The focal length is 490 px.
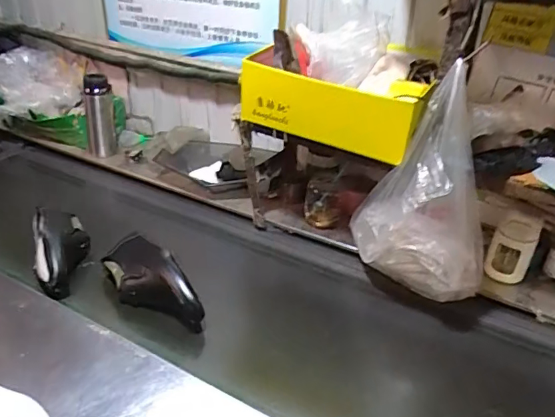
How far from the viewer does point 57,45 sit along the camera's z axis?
1.495m

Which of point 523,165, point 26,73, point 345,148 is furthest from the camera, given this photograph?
point 26,73

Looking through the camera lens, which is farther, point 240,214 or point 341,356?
point 240,214

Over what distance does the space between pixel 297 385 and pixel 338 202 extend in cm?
45.4

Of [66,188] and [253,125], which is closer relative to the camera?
[253,125]

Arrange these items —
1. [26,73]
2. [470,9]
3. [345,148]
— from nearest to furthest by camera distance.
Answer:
[470,9] → [345,148] → [26,73]

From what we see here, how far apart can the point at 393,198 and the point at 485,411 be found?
379mm

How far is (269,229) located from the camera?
46.02 inches

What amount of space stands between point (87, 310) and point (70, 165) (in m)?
0.615

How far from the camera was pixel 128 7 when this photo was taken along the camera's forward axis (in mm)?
1390

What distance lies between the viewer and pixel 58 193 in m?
1.355

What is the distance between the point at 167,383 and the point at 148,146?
2.734 ft

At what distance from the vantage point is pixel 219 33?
4.377ft

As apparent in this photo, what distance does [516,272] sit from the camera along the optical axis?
3.373 feet

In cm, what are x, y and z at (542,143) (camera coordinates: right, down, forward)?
(47.2, -11.6, 90.7)

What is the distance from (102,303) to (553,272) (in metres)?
0.925

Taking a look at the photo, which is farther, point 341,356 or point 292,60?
point 292,60

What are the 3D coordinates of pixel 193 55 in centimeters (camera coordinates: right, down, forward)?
(-23.5, -42.8, 136.2)

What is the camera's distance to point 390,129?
2.990 feet

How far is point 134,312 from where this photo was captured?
2.984ft

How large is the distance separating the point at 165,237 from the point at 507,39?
32.70 inches

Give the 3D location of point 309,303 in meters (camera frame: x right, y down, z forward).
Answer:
(0.063, 0.192, 0.994)

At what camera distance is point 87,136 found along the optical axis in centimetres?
141.0
